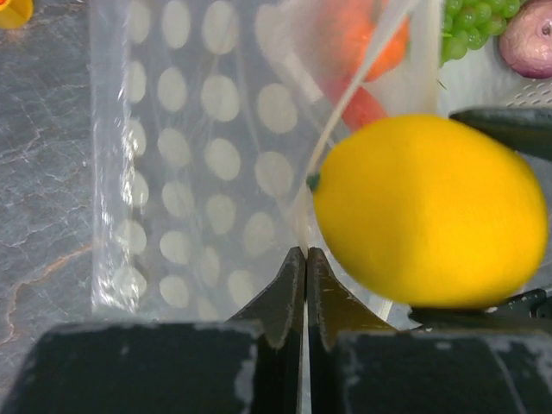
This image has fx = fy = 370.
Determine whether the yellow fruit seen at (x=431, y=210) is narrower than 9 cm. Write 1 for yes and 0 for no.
1
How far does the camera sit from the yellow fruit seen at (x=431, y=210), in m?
around 0.104 m
